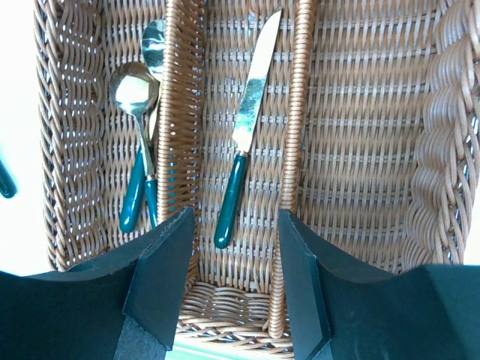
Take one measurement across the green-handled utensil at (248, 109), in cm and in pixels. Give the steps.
Real size: about 18.9 cm
Edge pixels: (218, 248), (269, 17)
Size in pixels = sqrt((269 - 218)^2 + (248 - 17)^2) = 237 px
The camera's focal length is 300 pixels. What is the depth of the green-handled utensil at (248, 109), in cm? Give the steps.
Distance from the camera = focal length * real size / size in pixels = 300 * 18.9 / 237 = 23.9 cm
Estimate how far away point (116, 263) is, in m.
0.08
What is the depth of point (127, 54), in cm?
25.4
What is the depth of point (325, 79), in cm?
22.3
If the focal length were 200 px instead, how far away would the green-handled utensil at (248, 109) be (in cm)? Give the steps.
Distance from the camera = focal length * real size / size in pixels = 200 * 18.9 / 237 = 15.9 cm
